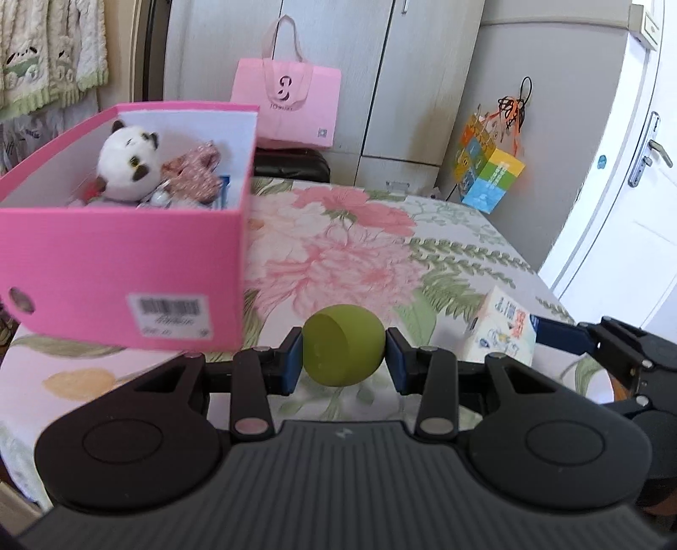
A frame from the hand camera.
Q: i need the depth for point [100, 354]
A: Point [100, 354] sits about 17 cm away.
Q: Please report the distance between the lens and point [585, 199].
A: 57 cm or so.
Q: what is the distance from camera to point [557, 99] minus the distance to point [149, 178]
A: That's about 36 cm.
Q: Estimate the camera's range to point [274, 47].
A: 80 cm or so.
Q: How far apart, point to point, are point [474, 97] and point [149, 178]?
A: ~113 cm
Q: Is point [474, 97] out past 40 cm from the camera? Answer yes or no.
A: yes
Q: Point [332, 53] is how far from the camera?
A: Looks like 85 cm.
